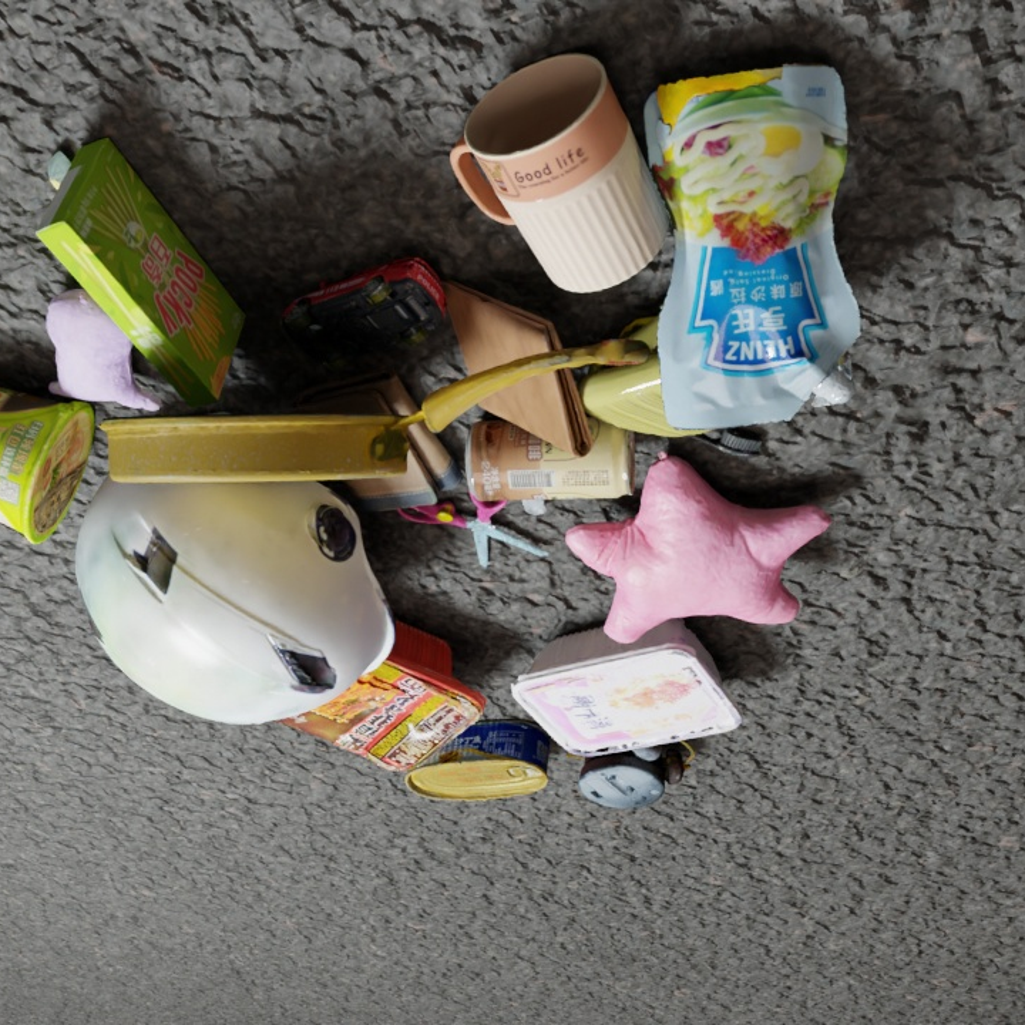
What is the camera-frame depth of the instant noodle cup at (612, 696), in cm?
114.9
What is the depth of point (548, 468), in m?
0.907
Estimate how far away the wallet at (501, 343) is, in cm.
86.1
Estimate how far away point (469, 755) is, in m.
1.278
